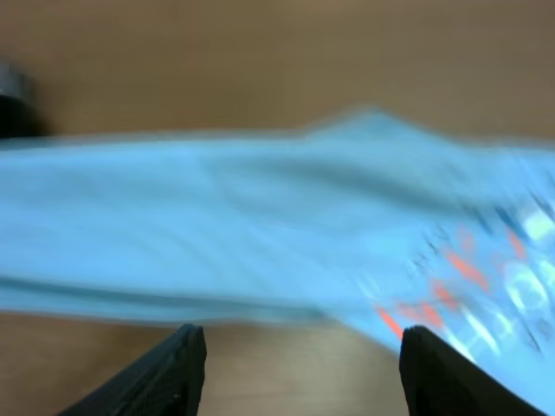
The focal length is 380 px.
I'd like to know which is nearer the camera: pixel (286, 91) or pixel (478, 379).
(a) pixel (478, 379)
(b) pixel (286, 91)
a
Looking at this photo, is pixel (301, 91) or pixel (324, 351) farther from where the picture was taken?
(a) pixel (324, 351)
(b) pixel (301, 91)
b
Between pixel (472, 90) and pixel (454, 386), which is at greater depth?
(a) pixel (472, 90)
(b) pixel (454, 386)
a
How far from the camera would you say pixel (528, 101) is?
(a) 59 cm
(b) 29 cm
b
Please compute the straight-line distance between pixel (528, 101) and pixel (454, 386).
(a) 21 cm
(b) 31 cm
b
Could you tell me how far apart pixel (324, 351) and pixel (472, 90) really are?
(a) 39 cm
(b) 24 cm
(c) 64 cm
b
